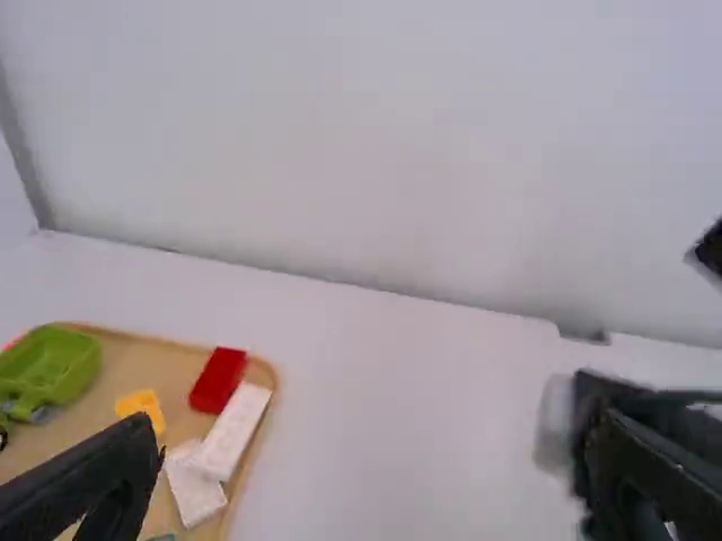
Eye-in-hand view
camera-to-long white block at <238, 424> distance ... 382 mm.
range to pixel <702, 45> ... 411 mm.
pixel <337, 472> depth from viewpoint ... 377 mm.
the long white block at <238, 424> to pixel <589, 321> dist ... 475 mm.
